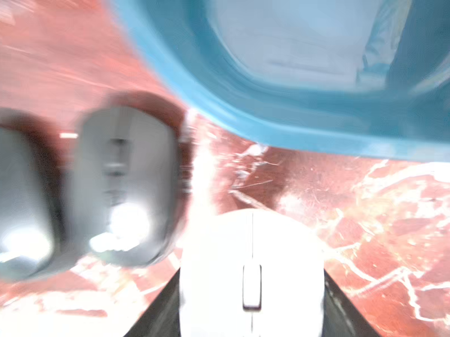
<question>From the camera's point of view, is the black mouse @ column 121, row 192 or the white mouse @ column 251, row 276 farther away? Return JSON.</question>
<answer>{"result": "black mouse"}</answer>
